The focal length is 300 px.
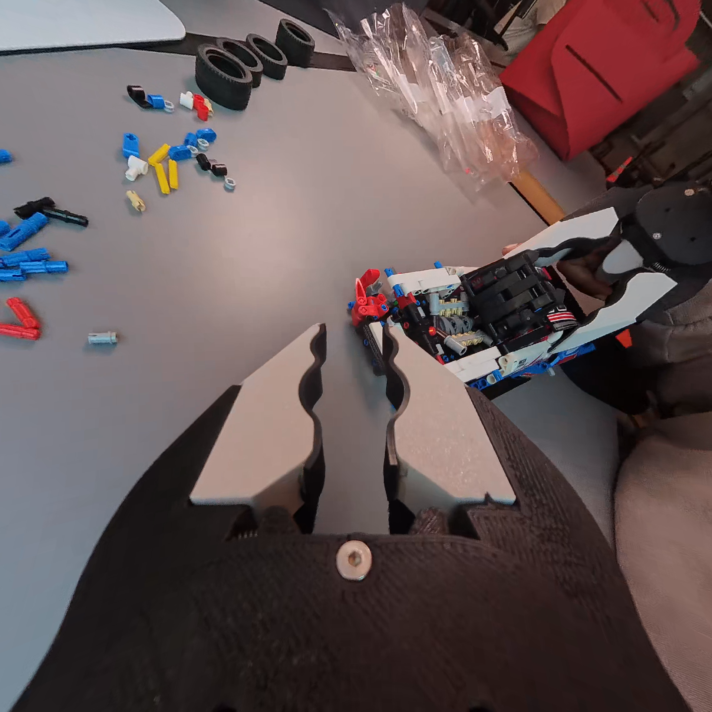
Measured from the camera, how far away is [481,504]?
0.06m

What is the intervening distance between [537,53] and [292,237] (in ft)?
3.13

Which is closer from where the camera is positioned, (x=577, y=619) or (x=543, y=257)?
(x=577, y=619)

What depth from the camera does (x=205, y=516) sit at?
60 millimetres

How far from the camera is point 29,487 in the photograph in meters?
0.11

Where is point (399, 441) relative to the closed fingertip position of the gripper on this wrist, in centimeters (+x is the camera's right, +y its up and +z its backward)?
(1.1, -3.6, 7.6)

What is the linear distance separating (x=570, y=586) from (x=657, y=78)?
1.10m

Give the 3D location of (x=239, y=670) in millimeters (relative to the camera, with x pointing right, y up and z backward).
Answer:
(-15, -41, -39)

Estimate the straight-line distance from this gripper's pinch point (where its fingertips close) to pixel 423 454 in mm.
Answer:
90

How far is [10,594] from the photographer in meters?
0.10

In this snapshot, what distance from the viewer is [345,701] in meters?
0.04

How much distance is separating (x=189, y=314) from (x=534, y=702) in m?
0.18

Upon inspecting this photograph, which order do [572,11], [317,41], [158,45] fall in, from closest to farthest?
[158,45] < [317,41] < [572,11]

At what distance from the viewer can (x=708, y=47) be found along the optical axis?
438.2cm

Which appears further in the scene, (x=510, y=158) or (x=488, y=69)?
(x=488, y=69)

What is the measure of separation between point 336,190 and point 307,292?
136mm

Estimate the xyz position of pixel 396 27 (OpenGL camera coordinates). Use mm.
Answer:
(59, 486, -442)

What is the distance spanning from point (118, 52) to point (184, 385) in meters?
0.27

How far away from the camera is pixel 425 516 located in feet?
0.20

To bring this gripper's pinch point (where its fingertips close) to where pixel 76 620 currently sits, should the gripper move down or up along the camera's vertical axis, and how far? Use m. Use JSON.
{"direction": "down", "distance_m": 0.056}

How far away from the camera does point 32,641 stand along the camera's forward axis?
0.10 m

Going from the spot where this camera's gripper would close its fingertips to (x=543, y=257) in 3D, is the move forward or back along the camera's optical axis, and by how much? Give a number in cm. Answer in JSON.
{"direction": "forward", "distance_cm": 13.4}

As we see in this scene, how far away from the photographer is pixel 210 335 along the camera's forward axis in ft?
0.55

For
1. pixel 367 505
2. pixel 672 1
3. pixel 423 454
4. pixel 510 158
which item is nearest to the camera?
pixel 423 454

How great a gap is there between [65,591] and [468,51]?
0.79 meters

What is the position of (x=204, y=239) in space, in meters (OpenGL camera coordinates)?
(-0.097, 0.075, -0.192)

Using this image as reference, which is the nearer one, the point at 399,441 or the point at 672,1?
the point at 399,441
